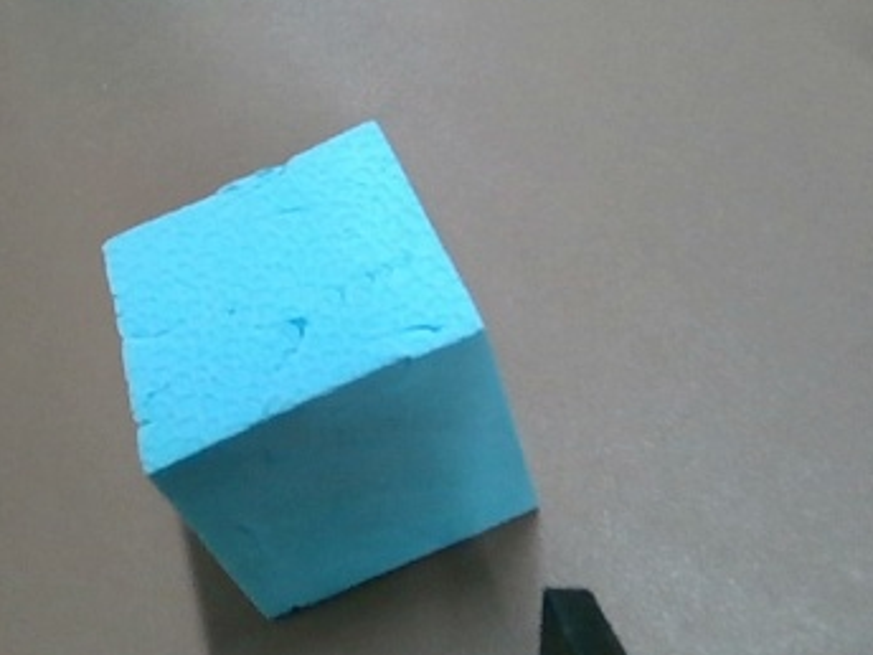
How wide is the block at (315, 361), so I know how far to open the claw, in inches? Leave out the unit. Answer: 2.4
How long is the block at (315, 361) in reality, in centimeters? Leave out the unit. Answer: 8.4
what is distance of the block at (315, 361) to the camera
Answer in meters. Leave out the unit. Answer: 0.163
